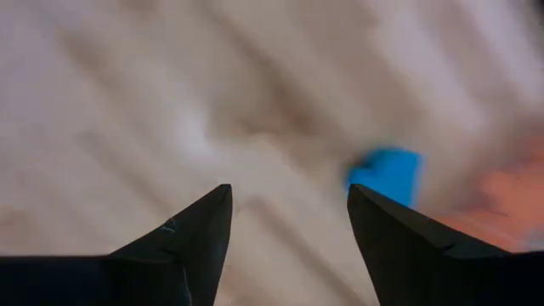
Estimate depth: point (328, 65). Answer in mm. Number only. 211
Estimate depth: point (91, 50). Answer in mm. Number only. 210
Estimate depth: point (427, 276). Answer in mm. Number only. 63
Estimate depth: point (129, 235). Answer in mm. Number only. 239
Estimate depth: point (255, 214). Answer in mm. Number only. 235
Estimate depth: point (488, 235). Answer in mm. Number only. 230
